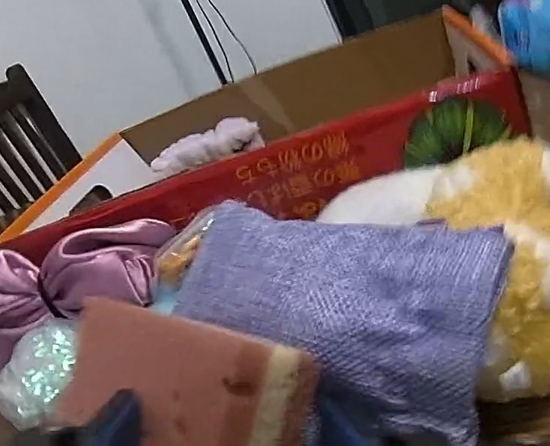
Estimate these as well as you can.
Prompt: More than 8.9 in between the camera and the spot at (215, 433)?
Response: nope

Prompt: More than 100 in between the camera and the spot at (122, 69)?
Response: nope

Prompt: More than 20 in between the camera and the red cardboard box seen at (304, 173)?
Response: nope

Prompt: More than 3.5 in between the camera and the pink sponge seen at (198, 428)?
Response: yep

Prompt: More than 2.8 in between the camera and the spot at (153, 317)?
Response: yep

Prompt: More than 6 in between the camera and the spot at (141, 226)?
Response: yep

